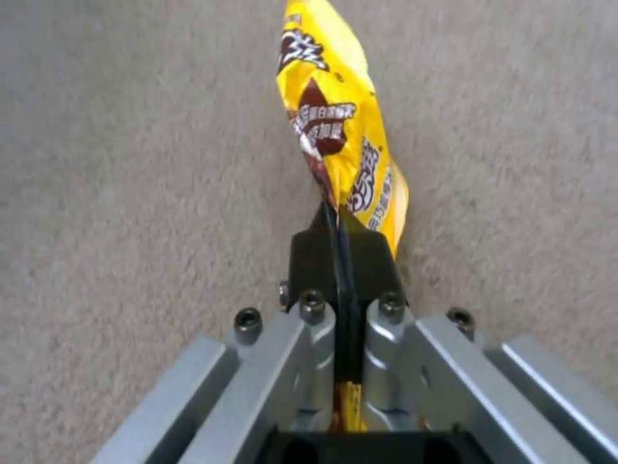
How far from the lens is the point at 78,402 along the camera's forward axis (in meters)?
0.139

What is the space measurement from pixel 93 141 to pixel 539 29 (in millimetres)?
271

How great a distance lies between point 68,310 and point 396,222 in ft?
0.525

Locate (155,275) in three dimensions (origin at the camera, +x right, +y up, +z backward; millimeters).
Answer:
(-75, -15, -155)

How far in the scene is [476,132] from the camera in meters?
0.176

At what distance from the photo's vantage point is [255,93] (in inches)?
7.29

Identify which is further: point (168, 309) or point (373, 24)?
point (373, 24)

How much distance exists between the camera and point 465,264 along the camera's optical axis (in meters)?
0.156

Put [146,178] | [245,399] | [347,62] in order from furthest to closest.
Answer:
[146,178]
[347,62]
[245,399]

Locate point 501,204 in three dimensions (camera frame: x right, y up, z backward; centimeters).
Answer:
(10.2, 1.2, -16.3)

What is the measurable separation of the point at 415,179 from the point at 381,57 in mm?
64

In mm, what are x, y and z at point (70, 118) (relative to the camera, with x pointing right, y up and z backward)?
(-133, 50, -176)

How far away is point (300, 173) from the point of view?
0.565ft

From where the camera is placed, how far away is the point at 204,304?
151mm

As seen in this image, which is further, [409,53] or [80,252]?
[409,53]

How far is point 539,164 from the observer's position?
0.168 metres

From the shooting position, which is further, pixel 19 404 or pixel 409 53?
pixel 409 53

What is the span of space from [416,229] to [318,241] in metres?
0.067

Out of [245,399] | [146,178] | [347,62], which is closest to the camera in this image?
[245,399]

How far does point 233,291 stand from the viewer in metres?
0.153

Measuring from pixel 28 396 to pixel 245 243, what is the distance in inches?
4.24

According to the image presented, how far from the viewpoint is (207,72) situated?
0.614 feet

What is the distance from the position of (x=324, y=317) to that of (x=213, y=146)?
0.369ft
